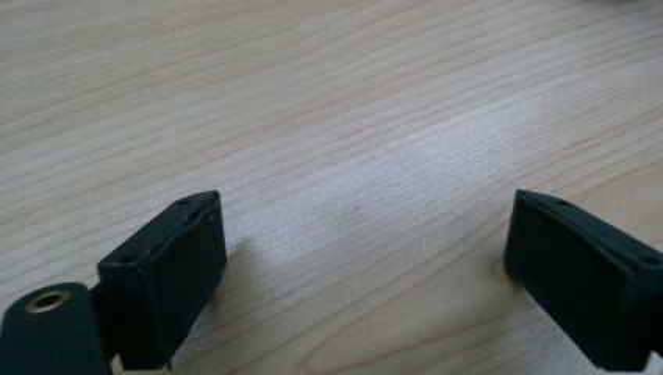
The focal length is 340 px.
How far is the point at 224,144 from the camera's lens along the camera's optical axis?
4.89 inches

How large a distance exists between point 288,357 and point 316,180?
5.5cm

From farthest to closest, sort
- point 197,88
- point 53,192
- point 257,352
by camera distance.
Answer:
point 197,88 → point 53,192 → point 257,352

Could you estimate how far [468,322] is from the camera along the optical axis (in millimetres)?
94

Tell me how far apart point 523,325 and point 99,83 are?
176 millimetres

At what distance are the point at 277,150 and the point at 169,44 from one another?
0.255ft

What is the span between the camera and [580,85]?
5.29 inches

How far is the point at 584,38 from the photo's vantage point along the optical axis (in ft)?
0.482

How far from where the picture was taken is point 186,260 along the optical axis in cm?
7.1

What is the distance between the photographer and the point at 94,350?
0.048 metres

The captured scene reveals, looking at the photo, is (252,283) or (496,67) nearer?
(252,283)

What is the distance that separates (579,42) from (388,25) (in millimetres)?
83

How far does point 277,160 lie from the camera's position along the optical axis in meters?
0.121

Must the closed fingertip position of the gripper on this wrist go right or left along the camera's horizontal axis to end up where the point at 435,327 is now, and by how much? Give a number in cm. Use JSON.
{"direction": "right", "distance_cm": 1.9}

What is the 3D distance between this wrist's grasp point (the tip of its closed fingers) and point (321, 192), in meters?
0.014

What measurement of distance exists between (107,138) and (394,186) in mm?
108

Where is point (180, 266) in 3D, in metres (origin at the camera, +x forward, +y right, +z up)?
(0.069, -0.031, -0.016)

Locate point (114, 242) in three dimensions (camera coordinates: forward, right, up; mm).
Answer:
(107, -69, -18)

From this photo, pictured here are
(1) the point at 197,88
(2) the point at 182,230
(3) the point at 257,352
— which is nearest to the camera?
(2) the point at 182,230

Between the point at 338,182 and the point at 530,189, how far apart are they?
6.5 centimetres

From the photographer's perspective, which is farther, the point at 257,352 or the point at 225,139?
the point at 225,139

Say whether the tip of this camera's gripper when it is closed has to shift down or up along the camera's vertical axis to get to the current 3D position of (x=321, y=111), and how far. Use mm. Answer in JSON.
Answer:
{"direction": "up", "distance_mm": 37}

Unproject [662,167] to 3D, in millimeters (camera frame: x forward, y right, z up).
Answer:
(116, 114, 7)

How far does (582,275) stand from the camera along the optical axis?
6.6 cm

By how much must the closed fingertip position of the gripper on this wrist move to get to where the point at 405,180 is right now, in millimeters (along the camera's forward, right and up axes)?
(2, 16, 10)

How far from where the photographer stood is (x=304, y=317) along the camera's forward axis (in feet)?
0.315

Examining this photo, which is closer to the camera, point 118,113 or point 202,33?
point 118,113
